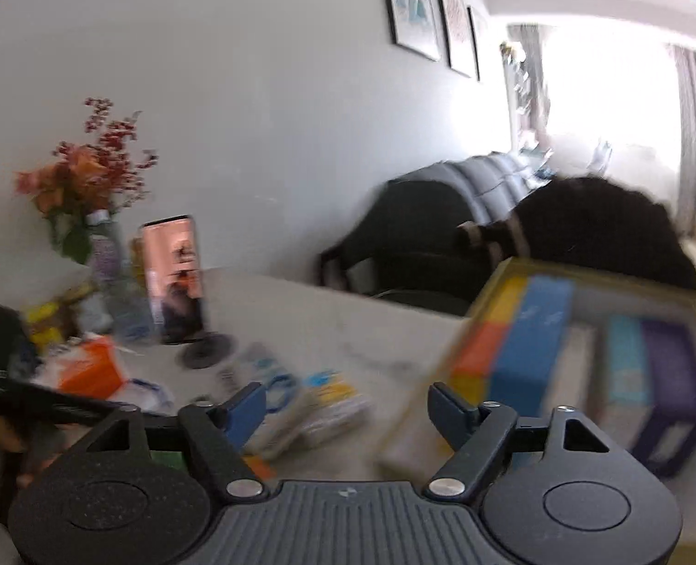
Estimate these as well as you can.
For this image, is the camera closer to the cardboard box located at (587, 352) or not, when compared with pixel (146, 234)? yes
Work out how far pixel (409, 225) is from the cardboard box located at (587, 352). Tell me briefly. The straight-line distance between pixel (409, 225) and the cardboard box located at (587, 352) is 936 millimeters.
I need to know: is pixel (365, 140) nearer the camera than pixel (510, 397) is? no
